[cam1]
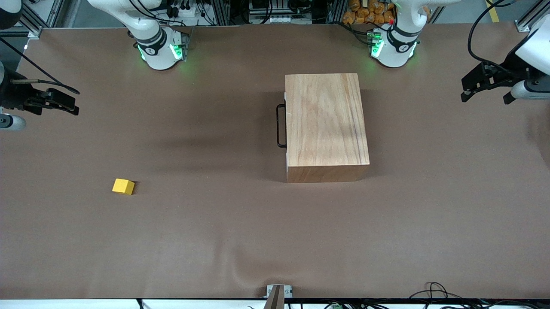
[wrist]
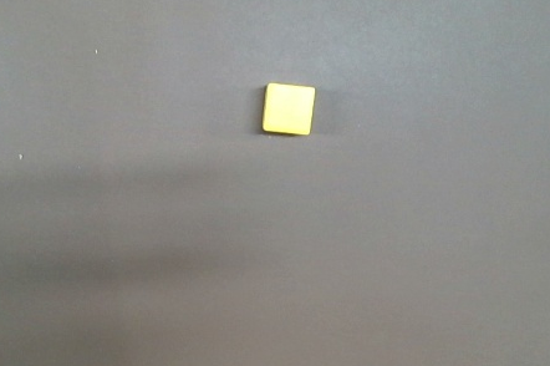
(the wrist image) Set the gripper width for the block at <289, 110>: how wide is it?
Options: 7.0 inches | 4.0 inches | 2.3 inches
2.3 inches

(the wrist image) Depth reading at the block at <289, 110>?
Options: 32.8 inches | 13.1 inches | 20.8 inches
20.8 inches

